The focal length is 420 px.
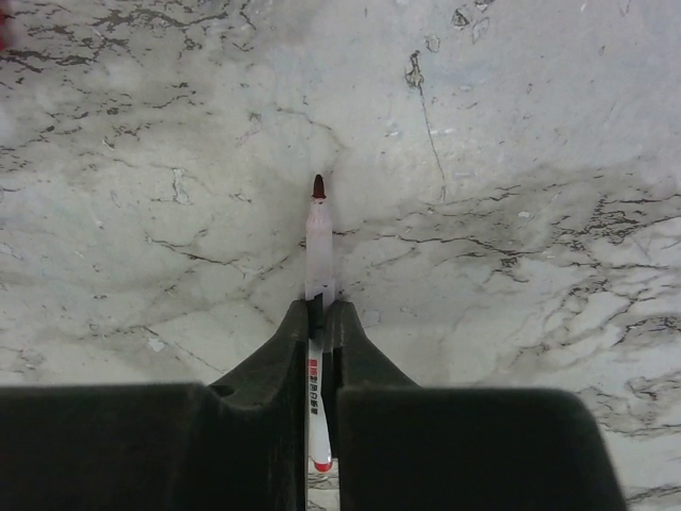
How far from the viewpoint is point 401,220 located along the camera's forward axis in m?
0.136

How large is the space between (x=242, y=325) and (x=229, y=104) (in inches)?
3.07

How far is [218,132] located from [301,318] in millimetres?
59

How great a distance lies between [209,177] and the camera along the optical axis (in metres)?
0.127

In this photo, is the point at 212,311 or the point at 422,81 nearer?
the point at 422,81

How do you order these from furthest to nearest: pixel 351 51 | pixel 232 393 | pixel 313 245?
1. pixel 313 245
2. pixel 351 51
3. pixel 232 393

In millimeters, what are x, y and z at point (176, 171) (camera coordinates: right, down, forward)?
(-50, -26, 125)

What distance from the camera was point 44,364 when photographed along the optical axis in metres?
0.162

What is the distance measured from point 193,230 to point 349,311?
0.057 m

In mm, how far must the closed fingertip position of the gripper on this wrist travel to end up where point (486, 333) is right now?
64

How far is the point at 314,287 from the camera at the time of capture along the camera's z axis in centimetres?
14.3

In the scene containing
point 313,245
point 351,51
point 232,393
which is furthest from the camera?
point 313,245

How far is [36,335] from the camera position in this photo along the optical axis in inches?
6.09

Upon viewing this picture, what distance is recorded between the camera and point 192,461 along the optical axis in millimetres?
31

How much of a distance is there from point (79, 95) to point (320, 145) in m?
0.068

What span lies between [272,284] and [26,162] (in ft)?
0.271

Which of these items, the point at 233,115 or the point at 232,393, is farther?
the point at 233,115

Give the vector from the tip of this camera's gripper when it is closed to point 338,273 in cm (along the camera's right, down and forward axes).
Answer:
(0.6, -1.3, -0.4)

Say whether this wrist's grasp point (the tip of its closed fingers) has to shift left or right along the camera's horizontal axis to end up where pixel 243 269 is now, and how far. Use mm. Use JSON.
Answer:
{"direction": "left", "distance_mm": 27}

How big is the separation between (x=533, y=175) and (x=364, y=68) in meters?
0.062

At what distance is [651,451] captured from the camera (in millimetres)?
202

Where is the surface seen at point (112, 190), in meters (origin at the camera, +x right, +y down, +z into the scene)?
(-0.071, -0.021, 0.128)

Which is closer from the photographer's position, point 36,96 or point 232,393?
point 232,393

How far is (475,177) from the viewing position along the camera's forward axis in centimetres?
12.9

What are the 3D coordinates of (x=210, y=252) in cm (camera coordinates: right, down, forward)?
(-4.4, -0.2, 14.0)

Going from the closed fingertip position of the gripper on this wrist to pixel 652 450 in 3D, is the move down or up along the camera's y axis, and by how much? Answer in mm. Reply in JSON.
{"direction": "down", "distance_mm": 76}

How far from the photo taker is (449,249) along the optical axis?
142 mm
